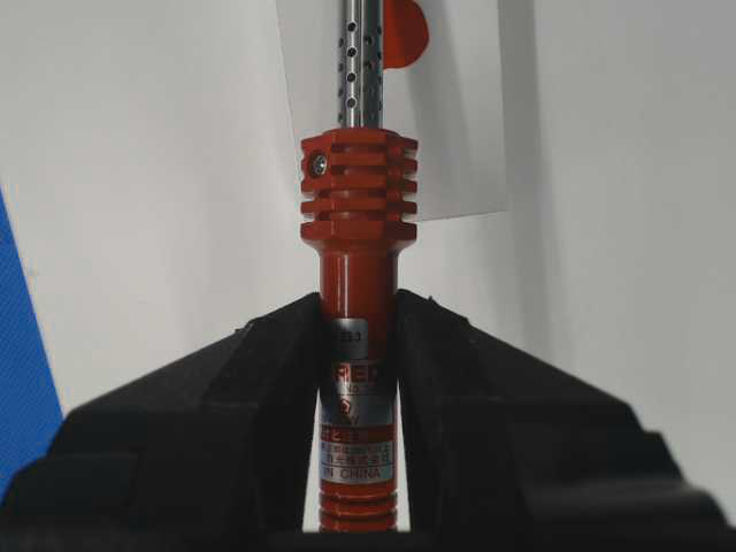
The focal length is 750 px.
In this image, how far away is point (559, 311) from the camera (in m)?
0.225

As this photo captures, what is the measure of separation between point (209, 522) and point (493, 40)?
0.152 m

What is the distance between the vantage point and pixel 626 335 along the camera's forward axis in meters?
0.227

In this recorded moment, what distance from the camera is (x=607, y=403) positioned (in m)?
0.088

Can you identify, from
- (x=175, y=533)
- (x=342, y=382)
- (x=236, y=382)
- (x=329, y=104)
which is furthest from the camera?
(x=329, y=104)

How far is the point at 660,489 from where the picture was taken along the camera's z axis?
72mm

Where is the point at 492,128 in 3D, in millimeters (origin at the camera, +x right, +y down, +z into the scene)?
(33, -41, 192)

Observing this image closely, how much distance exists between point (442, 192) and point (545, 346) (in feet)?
0.208

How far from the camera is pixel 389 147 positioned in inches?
5.94

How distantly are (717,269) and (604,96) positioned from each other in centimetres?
6.3

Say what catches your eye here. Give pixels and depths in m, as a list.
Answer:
- soldering iron (358, 230): 0.148 m

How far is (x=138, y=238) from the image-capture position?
0.709 feet

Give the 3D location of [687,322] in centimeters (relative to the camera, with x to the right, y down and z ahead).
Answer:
(9.8, 1.1, 22.6)

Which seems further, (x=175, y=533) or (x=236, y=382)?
(x=236, y=382)

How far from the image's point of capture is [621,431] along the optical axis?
0.081 metres

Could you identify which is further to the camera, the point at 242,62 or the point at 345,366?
the point at 242,62

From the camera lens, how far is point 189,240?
216 mm

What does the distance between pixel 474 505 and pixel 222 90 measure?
0.522ft
